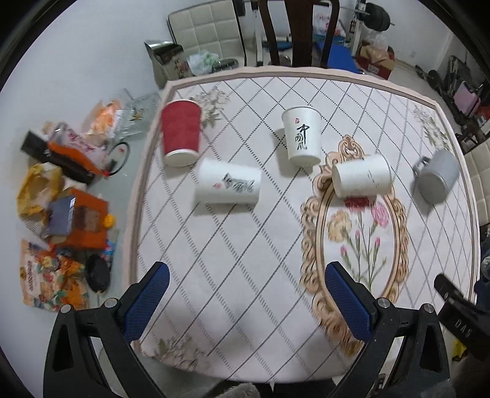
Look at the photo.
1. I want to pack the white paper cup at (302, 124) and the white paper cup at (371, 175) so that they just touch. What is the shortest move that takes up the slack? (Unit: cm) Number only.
2
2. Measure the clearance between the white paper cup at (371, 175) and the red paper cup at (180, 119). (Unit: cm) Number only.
22
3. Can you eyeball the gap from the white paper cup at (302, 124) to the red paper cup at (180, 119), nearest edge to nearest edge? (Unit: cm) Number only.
15
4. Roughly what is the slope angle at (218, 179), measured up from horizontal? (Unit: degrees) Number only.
20
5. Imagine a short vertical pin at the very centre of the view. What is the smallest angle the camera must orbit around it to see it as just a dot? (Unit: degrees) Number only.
19
